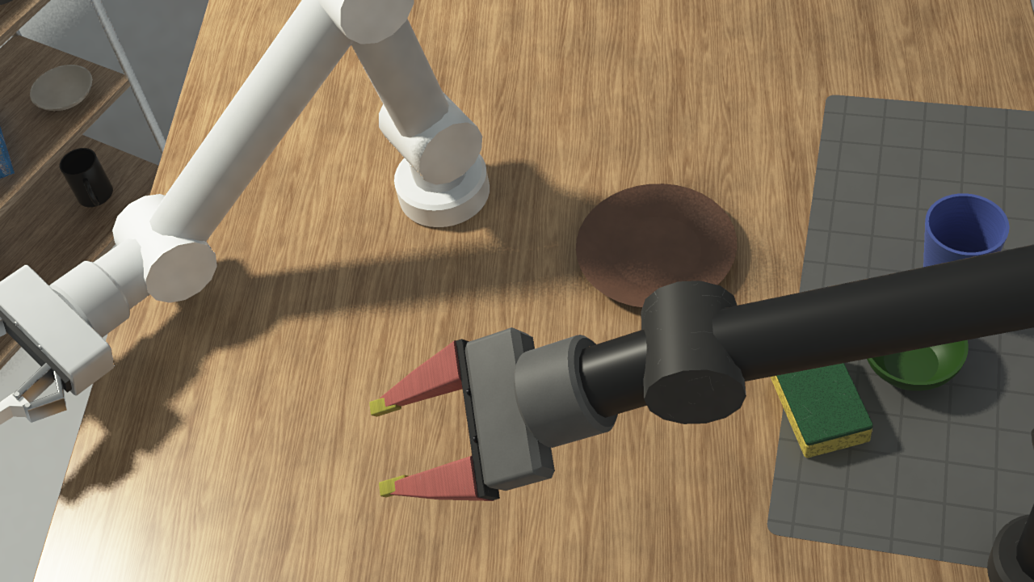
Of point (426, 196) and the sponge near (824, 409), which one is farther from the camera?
point (426, 196)
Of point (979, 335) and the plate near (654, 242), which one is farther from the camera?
plate near (654, 242)
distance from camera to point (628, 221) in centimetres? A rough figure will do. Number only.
138
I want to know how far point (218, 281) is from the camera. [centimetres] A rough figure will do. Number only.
140
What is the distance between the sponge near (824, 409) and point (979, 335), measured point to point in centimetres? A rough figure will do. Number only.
40
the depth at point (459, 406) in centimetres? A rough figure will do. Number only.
128
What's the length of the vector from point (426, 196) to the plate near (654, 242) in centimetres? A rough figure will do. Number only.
24
